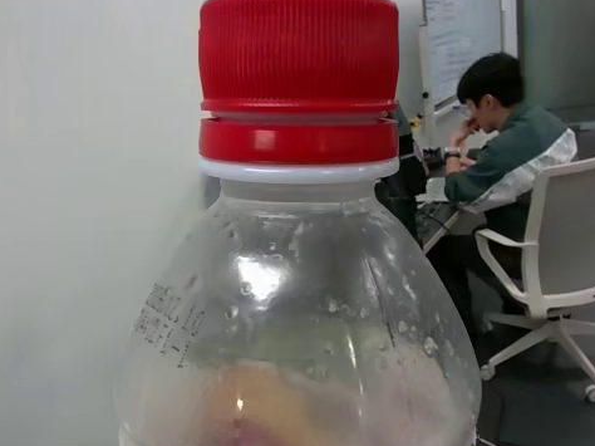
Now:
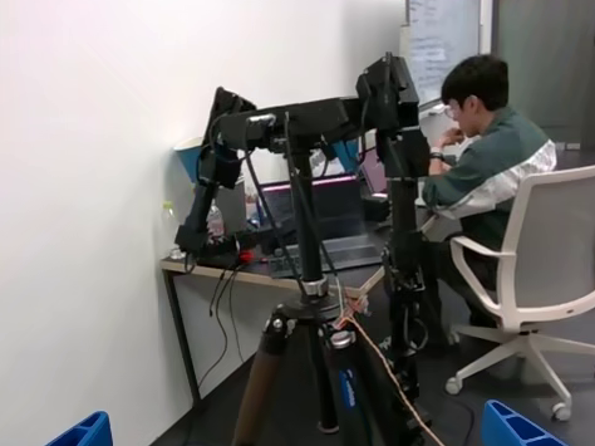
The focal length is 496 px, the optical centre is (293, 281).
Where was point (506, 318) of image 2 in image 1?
[532, 305]
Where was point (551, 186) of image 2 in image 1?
[568, 177]
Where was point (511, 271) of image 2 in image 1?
[535, 260]
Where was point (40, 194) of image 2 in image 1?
[96, 218]
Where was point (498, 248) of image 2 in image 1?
[521, 238]
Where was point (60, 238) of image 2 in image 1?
[115, 255]
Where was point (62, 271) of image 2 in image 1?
[118, 285]
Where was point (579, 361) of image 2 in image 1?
out of view
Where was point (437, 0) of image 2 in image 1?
out of view
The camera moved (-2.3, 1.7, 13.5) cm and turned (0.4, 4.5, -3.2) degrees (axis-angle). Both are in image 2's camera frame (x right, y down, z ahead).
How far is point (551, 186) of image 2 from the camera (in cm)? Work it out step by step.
Same point in image 1: (568, 177)
Lens distortion: small
With the camera's turn undone = (568, 177) rotated by (-0.4, -4.5, 3.2) degrees = (524, 198)
Shift in x = 524 − 551 = -27 px
Pixels from centre = 524 − 293 = 231 px
Depth = (focal length × move right − pixels from centre × move ahead) ÷ shift = (496 × (-2.3) − 231 × 13.5) ÷ (-27) = (-1140.8 − 3118.5) ÷ (-27) = -4259.3 ÷ (-27) = 157.8 cm
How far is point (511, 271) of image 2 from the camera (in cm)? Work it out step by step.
Same point in image 1: (535, 260)
Lens distortion: small
With the camera's turn undone = (535, 260) rotated by (-0.4, -4.5, 3.2) degrees = (489, 276)
Shift in x = 489 − 511 = -22 px
Pixels from centre = 489 − 293 = 196 px
Depth = (focal length × move right − pixels from centre × move ahead) ÷ shift = (496 × (-2.3) − 196 × 13.5) ÷ (-22) = (-1140.8 − 2646) ÷ (-22) = -3786.8 ÷ (-22) = 172.1 cm
